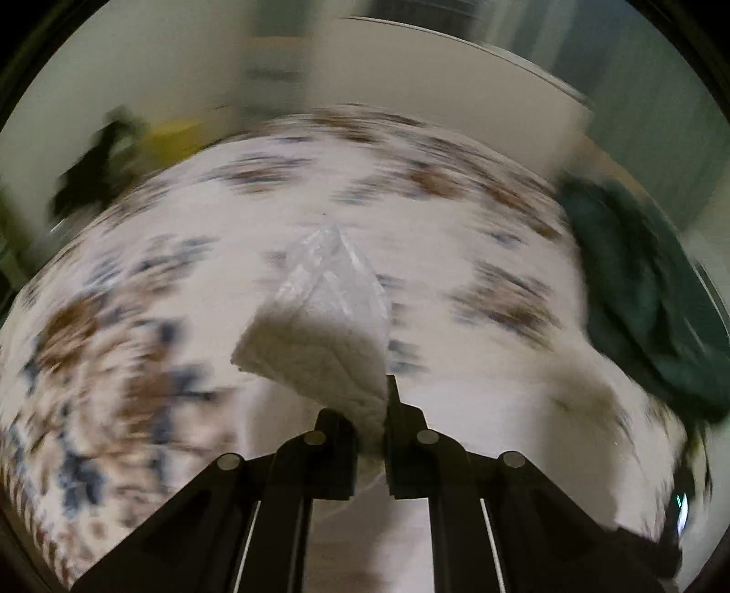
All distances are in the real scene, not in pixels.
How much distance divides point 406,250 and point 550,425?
14.23 inches

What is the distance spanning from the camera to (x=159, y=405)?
0.226 m

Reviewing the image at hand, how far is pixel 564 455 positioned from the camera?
0.931 feet

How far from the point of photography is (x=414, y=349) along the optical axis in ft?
1.129

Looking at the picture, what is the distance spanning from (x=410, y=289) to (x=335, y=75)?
58.14 inches

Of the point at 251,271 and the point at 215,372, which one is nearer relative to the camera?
the point at 215,372

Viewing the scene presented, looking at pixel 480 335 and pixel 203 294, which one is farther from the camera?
pixel 480 335

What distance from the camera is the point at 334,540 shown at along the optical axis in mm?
194

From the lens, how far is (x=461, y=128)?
3.615 feet

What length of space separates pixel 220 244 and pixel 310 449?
39.1cm

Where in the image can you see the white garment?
(319, 346)

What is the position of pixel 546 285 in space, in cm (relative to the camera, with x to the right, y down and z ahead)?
(38.0, -5.0, 49.3)

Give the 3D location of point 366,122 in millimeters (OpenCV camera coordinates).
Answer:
(4, -652, 811)

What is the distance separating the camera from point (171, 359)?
10.20 inches

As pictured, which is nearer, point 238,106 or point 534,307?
point 534,307

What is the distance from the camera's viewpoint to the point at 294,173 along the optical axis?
1.739ft

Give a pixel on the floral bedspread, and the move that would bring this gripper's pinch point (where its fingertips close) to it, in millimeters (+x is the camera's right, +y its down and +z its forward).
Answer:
(456,237), offset (179, -176, 380)

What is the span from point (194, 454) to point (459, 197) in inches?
27.24

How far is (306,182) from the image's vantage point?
51.3 cm
